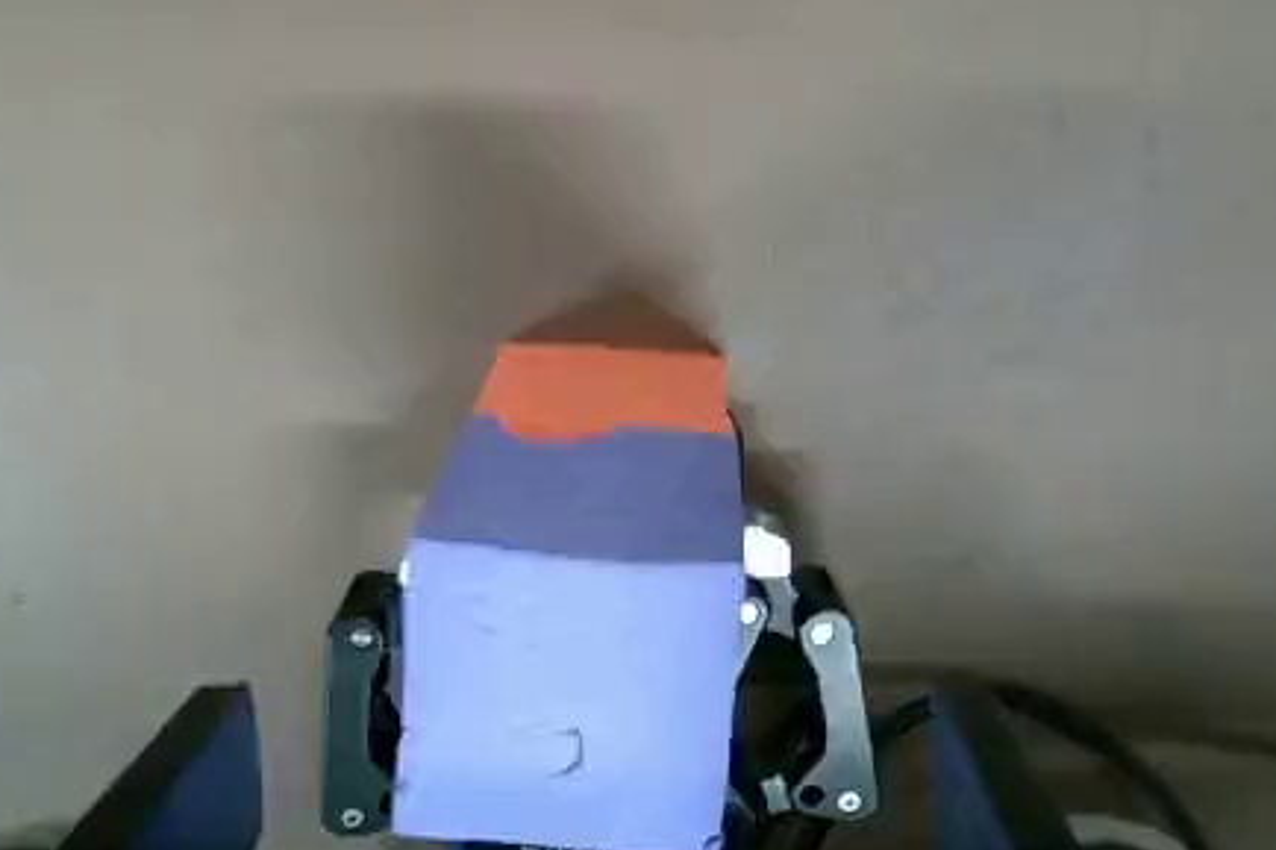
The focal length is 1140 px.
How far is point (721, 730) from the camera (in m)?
0.198
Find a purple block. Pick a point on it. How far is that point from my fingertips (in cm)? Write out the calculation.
Where the fingertips would meet: at (603, 695), depth ≈ 15.6 cm
Purple block: at (565, 686), depth ≈ 19.6 cm
Ahead = object depth − fingertip depth = 19.6 − 15.6 = 4.0 cm
Right of the fingertips ≈ -0.9 cm
Down from the fingertips ≈ 1.3 cm
Total distance = √(ahead² + right² + down²) = √(4.0² + (-0.9)² + 1.3²) = 4.3 cm
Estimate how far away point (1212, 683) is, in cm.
33.0
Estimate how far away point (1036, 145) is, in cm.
28.5
